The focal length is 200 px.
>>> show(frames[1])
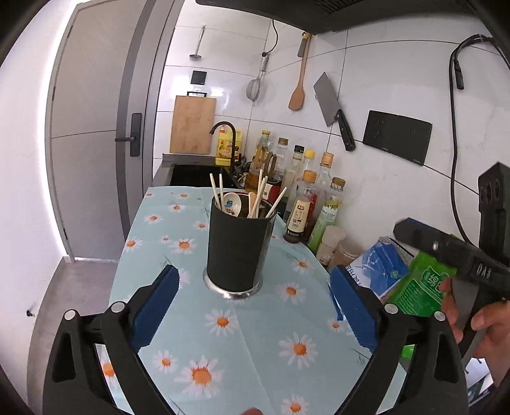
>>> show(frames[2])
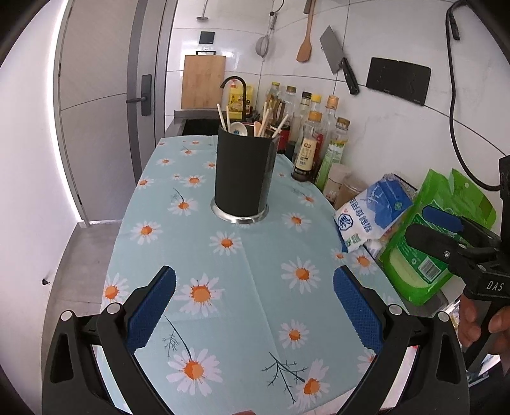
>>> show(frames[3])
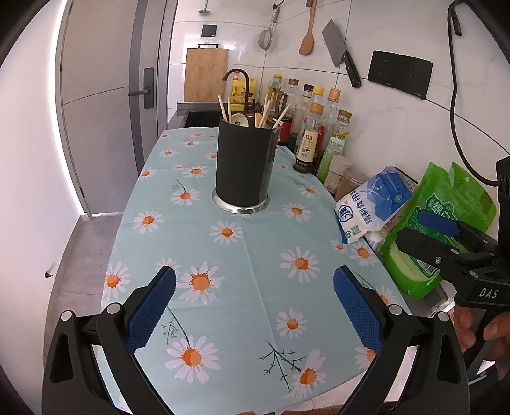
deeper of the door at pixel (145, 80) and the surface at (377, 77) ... the door at pixel (145, 80)
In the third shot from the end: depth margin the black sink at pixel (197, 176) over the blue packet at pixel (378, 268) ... 83 centimetres
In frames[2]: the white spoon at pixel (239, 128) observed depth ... 36 centimetres
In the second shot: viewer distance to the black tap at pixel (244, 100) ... 100 centimetres
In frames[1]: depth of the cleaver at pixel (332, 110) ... 48 centimetres
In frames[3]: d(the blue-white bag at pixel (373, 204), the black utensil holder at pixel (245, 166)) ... 26 centimetres
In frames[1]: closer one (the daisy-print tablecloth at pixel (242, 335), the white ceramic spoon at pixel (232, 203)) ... the daisy-print tablecloth
